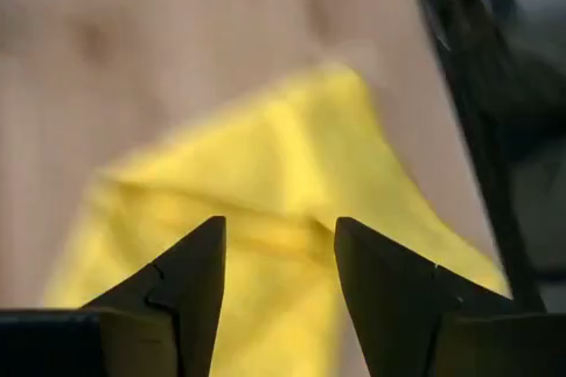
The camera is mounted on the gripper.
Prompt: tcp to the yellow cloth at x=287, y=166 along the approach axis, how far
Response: Approximately 13.3 cm.

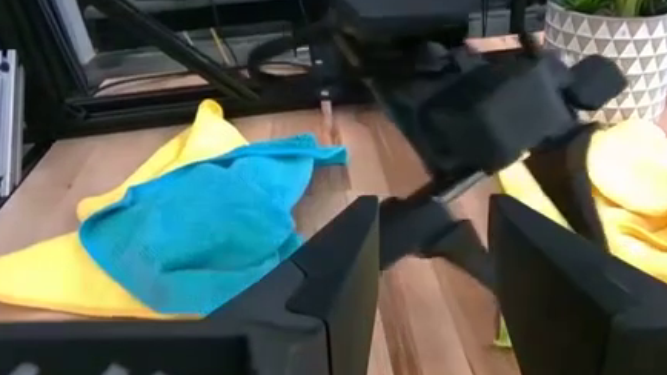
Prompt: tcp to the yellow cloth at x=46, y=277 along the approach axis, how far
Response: Approximately 18.8 cm.

